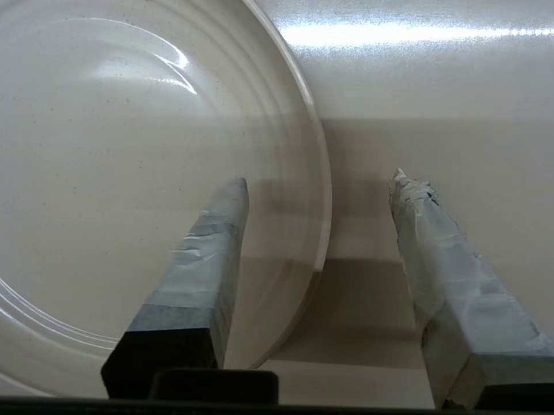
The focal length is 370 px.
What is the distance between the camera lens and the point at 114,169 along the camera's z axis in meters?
0.156

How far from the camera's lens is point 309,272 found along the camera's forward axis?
156 mm

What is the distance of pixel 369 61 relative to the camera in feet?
0.451

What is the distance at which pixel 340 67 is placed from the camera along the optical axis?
140 millimetres

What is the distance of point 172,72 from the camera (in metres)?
0.143

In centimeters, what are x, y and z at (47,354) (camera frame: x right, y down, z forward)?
(-11.1, 7.1, 18.0)

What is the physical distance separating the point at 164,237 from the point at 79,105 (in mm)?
63

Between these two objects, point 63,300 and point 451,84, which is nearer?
point 451,84

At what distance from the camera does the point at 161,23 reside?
0.457 feet

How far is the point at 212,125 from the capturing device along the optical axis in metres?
0.147

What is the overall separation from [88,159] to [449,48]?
0.150 meters

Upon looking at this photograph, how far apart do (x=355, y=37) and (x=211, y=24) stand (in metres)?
0.054

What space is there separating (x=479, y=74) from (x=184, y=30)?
0.368ft

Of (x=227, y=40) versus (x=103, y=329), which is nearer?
(x=227, y=40)

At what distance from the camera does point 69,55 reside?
14.5 cm

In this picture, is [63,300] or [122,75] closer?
[122,75]

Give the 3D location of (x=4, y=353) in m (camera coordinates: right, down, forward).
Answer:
(-0.128, 0.069, 0.176)

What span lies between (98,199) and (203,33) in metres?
0.082

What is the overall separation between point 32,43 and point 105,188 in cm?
6.2

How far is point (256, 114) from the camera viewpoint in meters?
0.145

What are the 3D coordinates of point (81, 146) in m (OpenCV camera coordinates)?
(-0.080, -0.025, 0.154)
